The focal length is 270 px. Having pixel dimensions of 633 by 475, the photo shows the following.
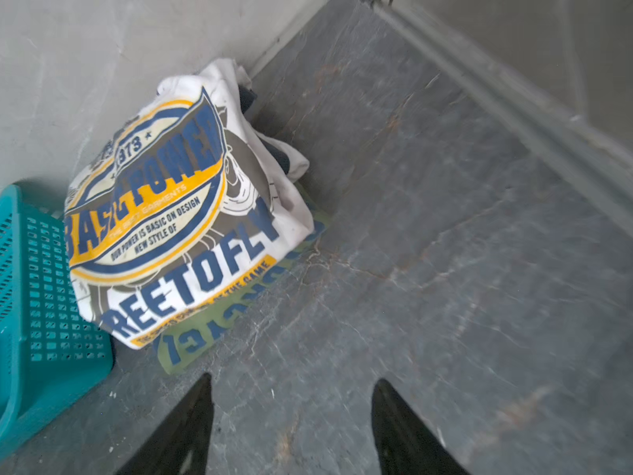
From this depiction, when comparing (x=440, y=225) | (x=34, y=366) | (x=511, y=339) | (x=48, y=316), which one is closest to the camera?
(x=511, y=339)

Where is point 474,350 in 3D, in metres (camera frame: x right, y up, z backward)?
(0.103, -0.069, -0.183)

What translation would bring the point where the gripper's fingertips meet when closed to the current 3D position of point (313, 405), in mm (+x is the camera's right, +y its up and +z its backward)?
(3, -75, -118)

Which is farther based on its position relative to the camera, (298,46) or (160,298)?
(298,46)

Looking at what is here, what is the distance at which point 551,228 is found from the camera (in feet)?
0.596

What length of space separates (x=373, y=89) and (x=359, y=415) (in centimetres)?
25.4

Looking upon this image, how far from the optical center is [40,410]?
247 millimetres

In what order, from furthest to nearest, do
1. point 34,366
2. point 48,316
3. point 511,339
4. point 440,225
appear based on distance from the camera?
point 48,316, point 34,366, point 440,225, point 511,339

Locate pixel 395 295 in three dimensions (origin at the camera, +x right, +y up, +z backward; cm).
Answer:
(5.9, -4.1, -20.7)

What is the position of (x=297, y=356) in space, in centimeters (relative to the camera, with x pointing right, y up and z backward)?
(-1.7, -9.4, -22.5)

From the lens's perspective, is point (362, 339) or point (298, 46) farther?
point (298, 46)

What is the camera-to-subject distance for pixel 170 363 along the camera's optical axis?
259mm

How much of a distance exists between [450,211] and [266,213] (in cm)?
13.5

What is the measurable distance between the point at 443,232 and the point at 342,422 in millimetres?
152

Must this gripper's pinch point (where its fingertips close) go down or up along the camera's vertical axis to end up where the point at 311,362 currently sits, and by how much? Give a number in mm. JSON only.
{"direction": "down", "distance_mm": 45}

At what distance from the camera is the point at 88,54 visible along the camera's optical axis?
0.240 metres

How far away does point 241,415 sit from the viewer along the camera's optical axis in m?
0.234

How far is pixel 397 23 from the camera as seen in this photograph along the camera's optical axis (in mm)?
254

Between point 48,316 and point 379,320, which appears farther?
point 48,316

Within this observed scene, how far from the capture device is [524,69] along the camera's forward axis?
207mm

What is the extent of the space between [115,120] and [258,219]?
10.15 inches

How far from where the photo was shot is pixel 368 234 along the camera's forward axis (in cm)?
22.3

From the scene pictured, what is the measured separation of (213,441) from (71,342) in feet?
0.602

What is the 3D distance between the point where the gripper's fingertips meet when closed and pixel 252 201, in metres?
0.114

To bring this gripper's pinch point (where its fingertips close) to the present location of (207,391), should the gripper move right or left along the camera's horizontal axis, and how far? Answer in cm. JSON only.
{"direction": "left", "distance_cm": 2.9}

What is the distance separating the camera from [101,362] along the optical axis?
289mm

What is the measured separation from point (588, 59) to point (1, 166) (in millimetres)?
540
